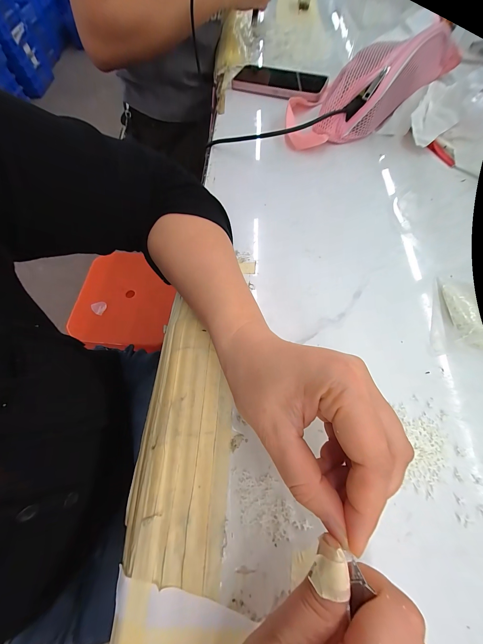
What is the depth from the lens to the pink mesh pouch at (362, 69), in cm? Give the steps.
Edge pixels: (288, 144), (450, 32)
Physical size across the view ~ 27.8 cm
Size in pixels = sqrt((450 - 288)**2 + (144 - 32)**2) = 197 px
Focal length ~ 240 px
Distance from the camera = focal length * physical size / size in pixels = 240 * 27.8 / 197 = 33.9 cm
